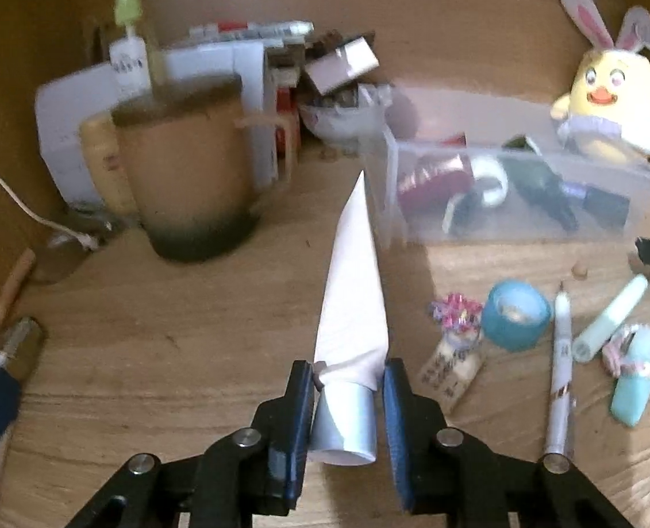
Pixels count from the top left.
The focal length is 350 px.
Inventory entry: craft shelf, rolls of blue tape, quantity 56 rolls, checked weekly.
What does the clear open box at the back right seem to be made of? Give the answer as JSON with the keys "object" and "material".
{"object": "clear open box", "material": "plastic"}
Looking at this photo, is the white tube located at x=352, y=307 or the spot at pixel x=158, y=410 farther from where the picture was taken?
The spot at pixel x=158, y=410
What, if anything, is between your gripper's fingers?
A pale, pointed item with a rounded cylindrical base is between your gripper's fingers.
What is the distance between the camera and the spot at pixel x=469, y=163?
0.196 m
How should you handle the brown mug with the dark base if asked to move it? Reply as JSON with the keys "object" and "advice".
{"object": "brown mug", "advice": "Grip it gently but securely, keep it upright in case it holds liquid, and set it down softly so it doesn't chip."}
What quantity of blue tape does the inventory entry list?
56 rolls
